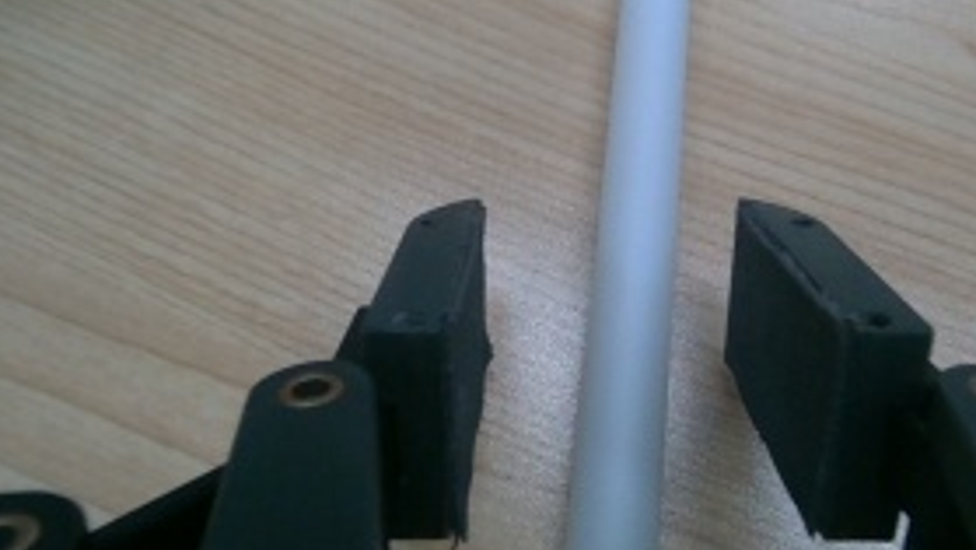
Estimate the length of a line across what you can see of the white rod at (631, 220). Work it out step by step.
Real size ≈ 1.2 cm
Edges: (599, 217), (676, 225)
Size in the image = √((676 − 599)² + (225 − 217)²) = 77 px
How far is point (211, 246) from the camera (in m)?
0.12
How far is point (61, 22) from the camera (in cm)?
14.4
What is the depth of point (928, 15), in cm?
14.2
